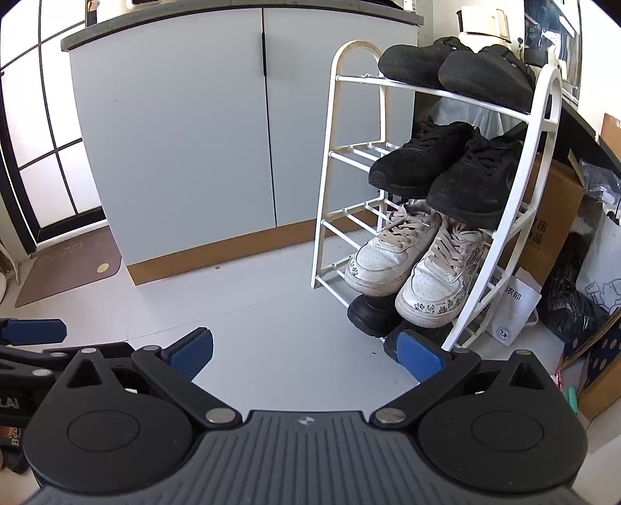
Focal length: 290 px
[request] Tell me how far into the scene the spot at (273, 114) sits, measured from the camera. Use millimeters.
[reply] 679 millimeters, roughly.
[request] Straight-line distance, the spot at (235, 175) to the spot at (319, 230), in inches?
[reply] My estimate is 10.9 inches.
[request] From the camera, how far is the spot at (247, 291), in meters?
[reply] Depth: 0.810 meters.
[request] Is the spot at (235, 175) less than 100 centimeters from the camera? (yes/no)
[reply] yes
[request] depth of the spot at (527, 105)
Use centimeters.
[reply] Maybe 25.2 centimeters.
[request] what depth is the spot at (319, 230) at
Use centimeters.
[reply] That's 71.0 centimeters.
